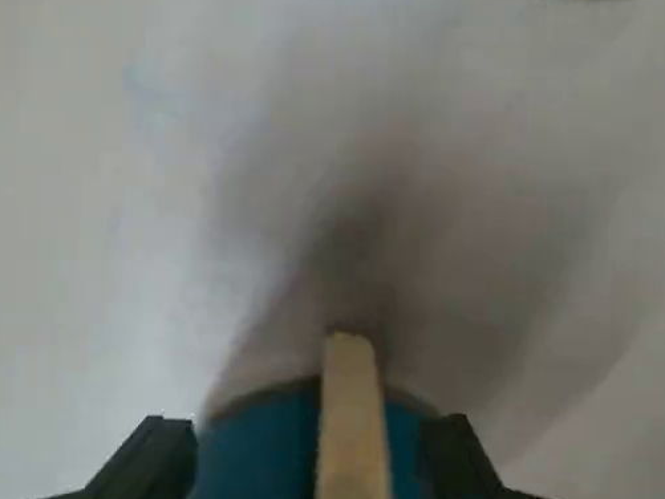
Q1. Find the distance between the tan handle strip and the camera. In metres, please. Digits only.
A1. 0.265

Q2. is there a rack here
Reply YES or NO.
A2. NO

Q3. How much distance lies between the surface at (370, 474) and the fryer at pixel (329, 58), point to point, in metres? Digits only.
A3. No fryer in this image

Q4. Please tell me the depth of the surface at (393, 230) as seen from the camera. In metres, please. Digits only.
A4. 0.311

